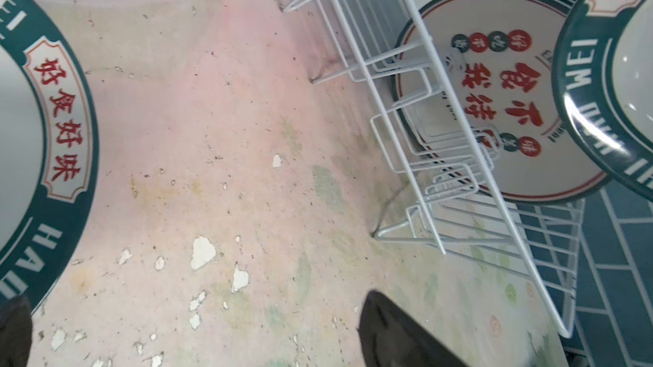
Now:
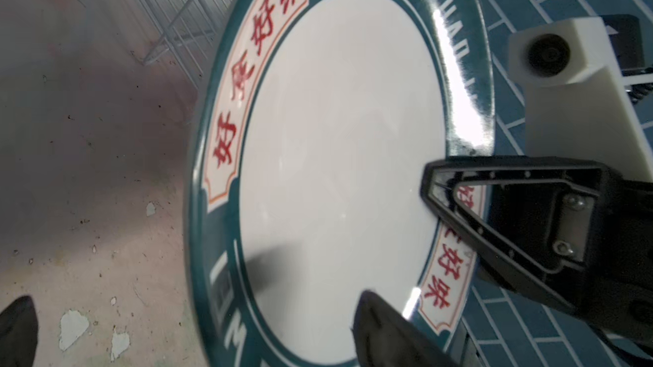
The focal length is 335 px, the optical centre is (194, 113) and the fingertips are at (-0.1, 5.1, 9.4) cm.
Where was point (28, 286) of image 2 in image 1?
[169, 204]
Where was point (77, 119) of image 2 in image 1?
[219, 56]
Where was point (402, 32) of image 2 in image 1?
out of view
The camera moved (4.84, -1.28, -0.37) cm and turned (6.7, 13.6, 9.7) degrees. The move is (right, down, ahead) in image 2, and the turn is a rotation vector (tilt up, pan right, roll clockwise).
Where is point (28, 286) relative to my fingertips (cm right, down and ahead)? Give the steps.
Match in image 1: (169, 204)
Lens distortion: small
Corrected for the turn = (169, 204) rotated by (-6.7, -13.6, -9.7) degrees = (104, 263)
Parallax in x = 104 − 28 = 76 px
Pixels from centre = 104 − 194 = -90 px
Depth = (focal length × move right − pixels from centre × move ahead) ÷ parallax = (335 × 4.84 − (-90) × (-0.37)) ÷ 76 = (1621.4 − 33.3) ÷ 76 = 1588.1 ÷ 76 = 20.9 cm
Right of the camera ≈ -10.3 cm
Down from the camera ≈ 10.0 cm
From the fingertips = (right, down, depth) − fingertips = (-10.3, 10.0, 20.9) − (-0.1, 5.1, 9.4) = (-10.2, 4.9, 11.5) cm
Between the fingers? no
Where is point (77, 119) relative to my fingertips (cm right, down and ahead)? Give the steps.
Match in image 1: (219, 56)
Lens distortion: small
Corrected for the turn = (219, 56) rotated by (-6.7, -13.6, -9.7) degrees = (133, 99)
Parallax in x = 133 − 77 = 56 px
Pixels from centre = 133 − 194 = -61 px
Depth = (focal length × move right − pixels from centre × move ahead) ÷ parallax = (335 × 4.84 − (-61) × (-0.37)) ÷ 56 = (1621.4 − 22.57) ÷ 56 = 1598.83 ÷ 56 = 28.6 cm
Right of the camera = (x − centre x) × depth ÷ focal length = (77 − 194) × 28.6 ÷ 335 = -10.0 cm
Down from the camera = (y − centre y) × depth ÷ focal length = (119 − 113) × 28.6 ÷ 335 = 0.5 cm
From the fingertips = (right, down, depth) − fingertips = (-10.0, 0.5, 28.6) − (-0.1, 5.1, 9.4) = (-9.9, -4.6, 19.2) cm
Between the fingers? no
